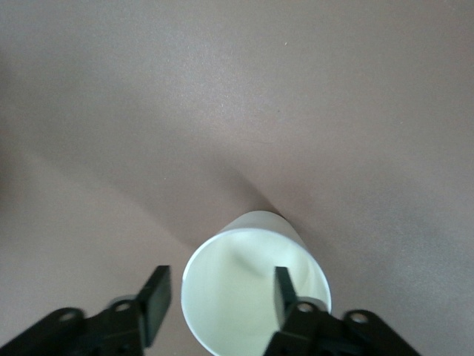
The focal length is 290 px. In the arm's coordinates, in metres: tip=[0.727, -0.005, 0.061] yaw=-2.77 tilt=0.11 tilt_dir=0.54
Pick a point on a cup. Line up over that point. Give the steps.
Cup: at (227, 305)
Spot straight below the gripper: (235, 250)
Offset right in the image ≈ 0.000 m
Offset up in the image ≈ -0.022 m
Image right, in the arm's axes = (cos(yaw), sin(yaw)) = (cos(-2.77), sin(-2.77)) = (-0.932, -0.363)
Image up, in the arm's axes = (-sin(yaw), cos(yaw)) = (0.363, -0.932)
Move = offset right × image right + offset up × image up = 0.000 × (-0.932, -0.363) + (-0.022) × (0.363, -0.932) = (-0.008, 0.021) m
Goal = tip + move = (0.727, -0.005) + (-0.008, 0.021) = (0.719, 0.016) m
Distance to move = √((-0.008)² + 0.021²) = 0.022 m
Lined up to begin with (within 0.02 m)? 0.022 ≥ 0.02, so no
